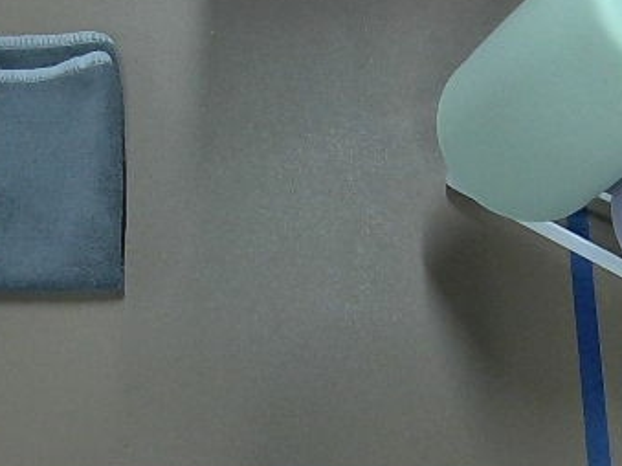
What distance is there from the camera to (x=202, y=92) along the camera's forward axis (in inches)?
17.37

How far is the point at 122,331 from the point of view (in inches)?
15.54

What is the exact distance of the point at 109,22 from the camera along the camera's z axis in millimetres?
457

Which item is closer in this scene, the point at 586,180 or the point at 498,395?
the point at 586,180

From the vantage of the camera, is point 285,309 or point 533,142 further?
point 285,309

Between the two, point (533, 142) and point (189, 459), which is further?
point (189, 459)

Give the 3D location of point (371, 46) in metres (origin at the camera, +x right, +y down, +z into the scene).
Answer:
(0.031, -0.096, 0.450)

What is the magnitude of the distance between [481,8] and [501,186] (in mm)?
159

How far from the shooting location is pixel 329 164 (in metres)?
0.425

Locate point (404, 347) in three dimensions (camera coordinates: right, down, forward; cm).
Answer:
(4.3, 5.3, 39.0)

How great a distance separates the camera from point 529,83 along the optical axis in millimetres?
291

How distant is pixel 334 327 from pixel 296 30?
0.532 ft

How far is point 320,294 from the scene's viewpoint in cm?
40.0

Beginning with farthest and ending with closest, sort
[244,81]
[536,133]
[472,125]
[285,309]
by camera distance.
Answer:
[244,81], [285,309], [472,125], [536,133]

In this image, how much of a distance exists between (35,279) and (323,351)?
0.140 m

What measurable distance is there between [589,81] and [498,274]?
145mm

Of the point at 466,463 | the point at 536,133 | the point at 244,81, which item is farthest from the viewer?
the point at 244,81

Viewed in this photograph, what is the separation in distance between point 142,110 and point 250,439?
17.7cm

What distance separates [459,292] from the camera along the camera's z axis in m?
0.399

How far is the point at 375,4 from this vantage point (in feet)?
1.506

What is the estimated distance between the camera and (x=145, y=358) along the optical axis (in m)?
0.390

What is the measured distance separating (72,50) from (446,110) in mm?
202

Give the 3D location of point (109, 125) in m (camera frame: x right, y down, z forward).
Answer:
(-0.098, -0.052, 0.416)
